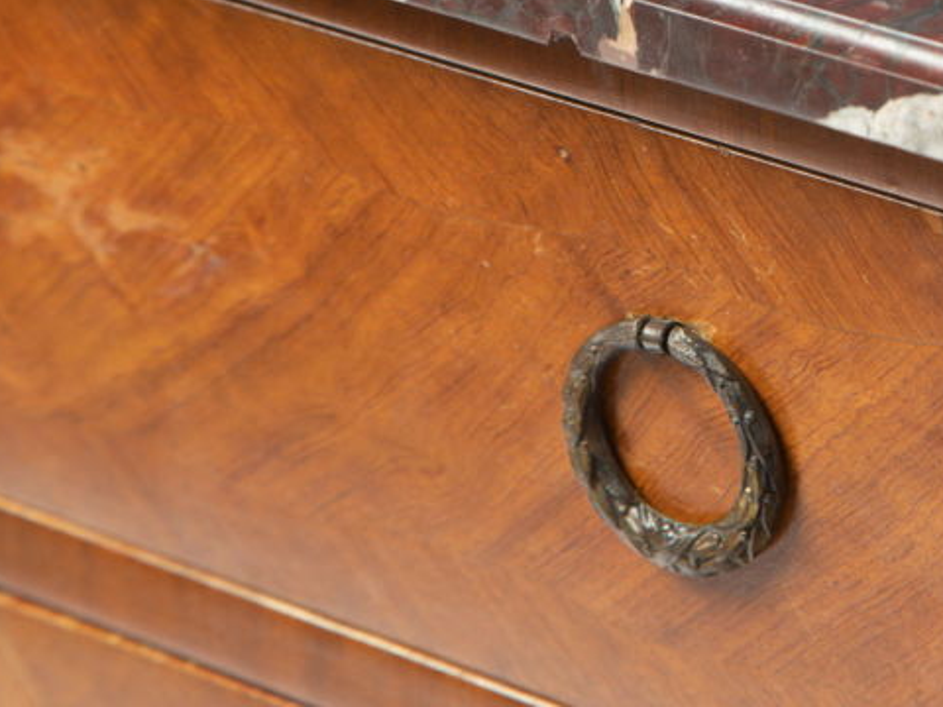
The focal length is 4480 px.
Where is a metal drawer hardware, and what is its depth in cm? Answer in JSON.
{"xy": [621, 488], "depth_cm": 105.0}
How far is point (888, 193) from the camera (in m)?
0.982
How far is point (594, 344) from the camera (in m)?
1.035
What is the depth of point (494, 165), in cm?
105.0
